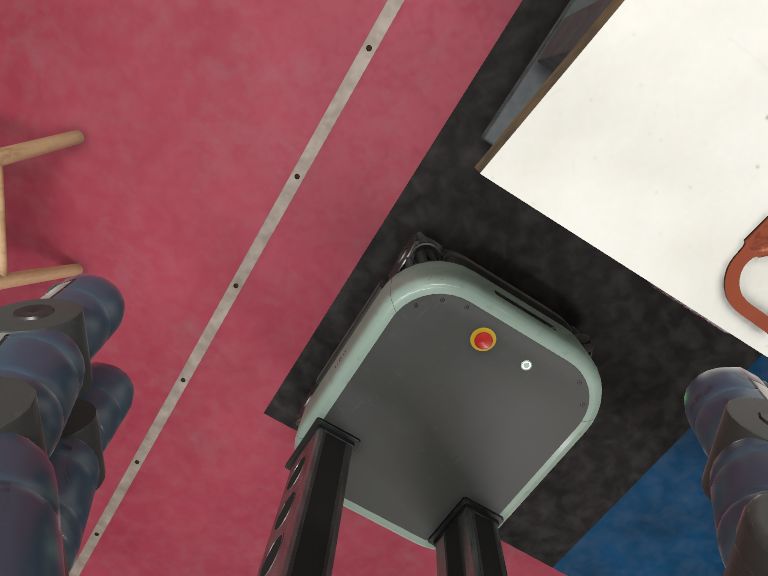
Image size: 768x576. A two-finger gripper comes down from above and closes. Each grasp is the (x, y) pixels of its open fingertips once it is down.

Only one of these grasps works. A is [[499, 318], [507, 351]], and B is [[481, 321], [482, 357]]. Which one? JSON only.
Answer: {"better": "B", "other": "misses"}

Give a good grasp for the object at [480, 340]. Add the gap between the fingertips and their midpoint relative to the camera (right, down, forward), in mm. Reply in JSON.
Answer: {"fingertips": [[468, 343], [498, 335]], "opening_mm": 56, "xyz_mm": [183, 94, 975]}

